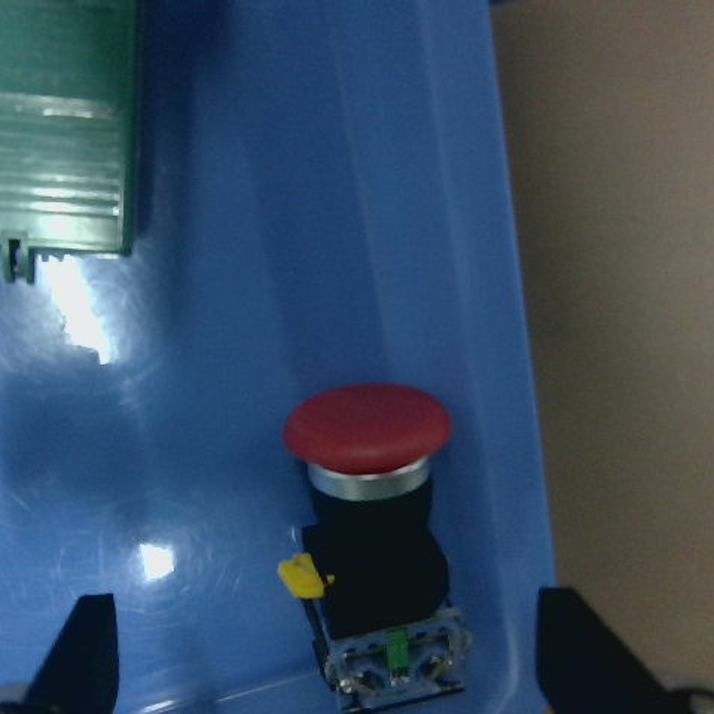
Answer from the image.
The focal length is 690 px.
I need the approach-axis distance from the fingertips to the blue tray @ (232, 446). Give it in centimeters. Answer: About 2 centimeters.
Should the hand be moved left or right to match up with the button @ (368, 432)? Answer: My answer: right.
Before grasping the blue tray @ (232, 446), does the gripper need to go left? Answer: yes
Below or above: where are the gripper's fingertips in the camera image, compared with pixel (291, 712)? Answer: In the camera image, the gripper's fingertips are above pixel (291, 712).
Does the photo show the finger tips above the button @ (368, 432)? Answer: No.
